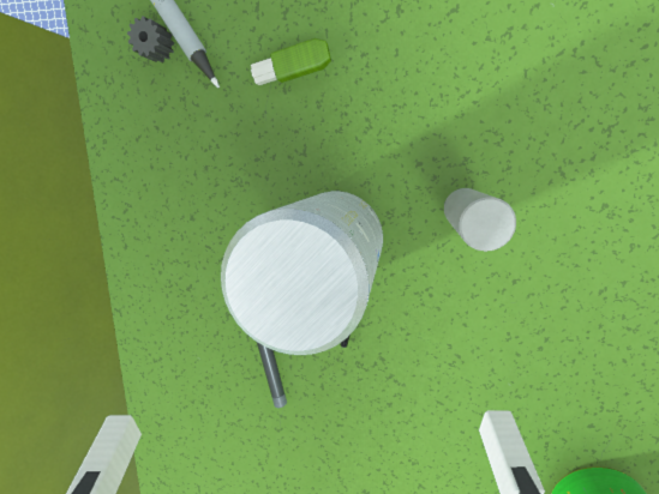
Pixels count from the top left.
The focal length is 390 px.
From the viewpoint of this photo, the plug at pixel (293, 61) is 10 inches away.
The camera's distance to the gear at pixel (150, 40) comes out to 10 inches.
Measured point to point, the pen at pixel (273, 375) and the cylinder at pixel (480, 218) are 8 inches apart.
Of the can at pixel (303, 272) and the marker at pixel (174, 18), the one in front from the camera's view is the can.
The cylinder at pixel (480, 218) is at a depth of 7 inches.
